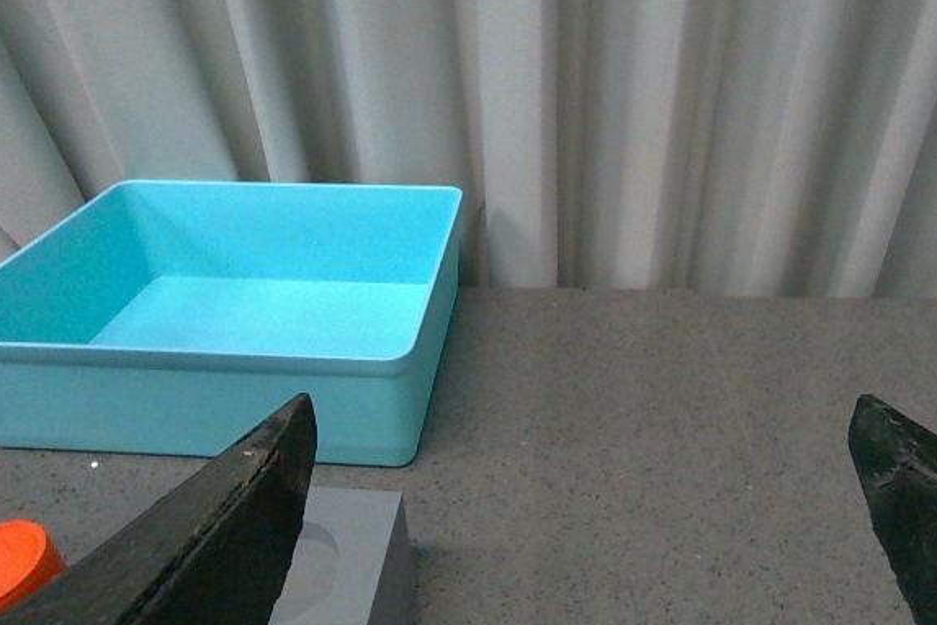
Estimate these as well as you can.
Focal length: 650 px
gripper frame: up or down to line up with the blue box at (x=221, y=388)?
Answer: Down
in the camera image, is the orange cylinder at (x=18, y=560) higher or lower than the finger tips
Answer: Lower
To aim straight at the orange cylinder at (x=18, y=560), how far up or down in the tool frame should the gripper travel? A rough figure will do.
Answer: Down by 7 inches
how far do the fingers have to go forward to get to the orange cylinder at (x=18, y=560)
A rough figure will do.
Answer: 4 inches
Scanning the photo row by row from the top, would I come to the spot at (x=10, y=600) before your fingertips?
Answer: Nope
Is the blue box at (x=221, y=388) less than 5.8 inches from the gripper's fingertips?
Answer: Nope
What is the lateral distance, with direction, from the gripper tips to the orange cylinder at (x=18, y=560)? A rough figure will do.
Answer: Left by 9 inches
